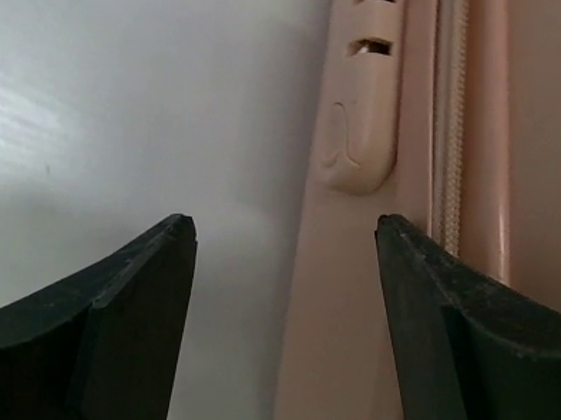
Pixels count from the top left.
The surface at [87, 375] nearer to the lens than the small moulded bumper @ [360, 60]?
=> yes
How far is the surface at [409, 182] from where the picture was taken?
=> 149 mm
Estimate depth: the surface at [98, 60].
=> 205 mm
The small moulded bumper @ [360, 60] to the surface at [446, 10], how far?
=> 28 mm
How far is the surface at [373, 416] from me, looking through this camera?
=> 150 mm
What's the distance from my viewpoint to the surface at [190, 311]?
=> 222 mm
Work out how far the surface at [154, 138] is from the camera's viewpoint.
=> 215 mm
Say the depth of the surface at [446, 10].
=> 146 mm
